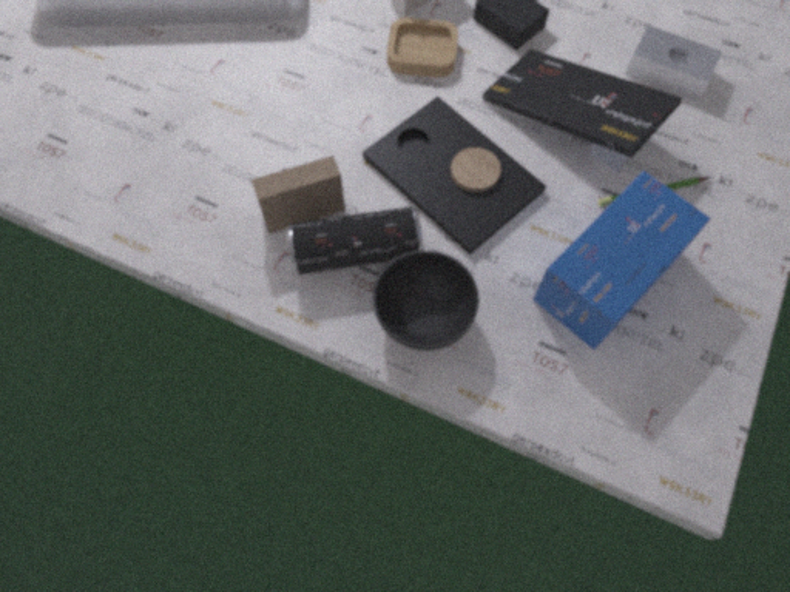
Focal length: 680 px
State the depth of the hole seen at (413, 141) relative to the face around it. approximately 1.0 cm
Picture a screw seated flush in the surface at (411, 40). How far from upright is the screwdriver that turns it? approximately 0°
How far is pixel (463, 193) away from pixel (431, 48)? approximately 21.4 cm
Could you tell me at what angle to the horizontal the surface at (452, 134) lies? approximately 0°
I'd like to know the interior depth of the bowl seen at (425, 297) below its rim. approximately 4.3 cm
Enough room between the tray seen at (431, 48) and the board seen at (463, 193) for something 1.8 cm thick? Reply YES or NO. YES
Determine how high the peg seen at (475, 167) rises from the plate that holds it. approximately 0.8 cm
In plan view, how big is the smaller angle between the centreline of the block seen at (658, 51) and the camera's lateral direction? approximately 27°
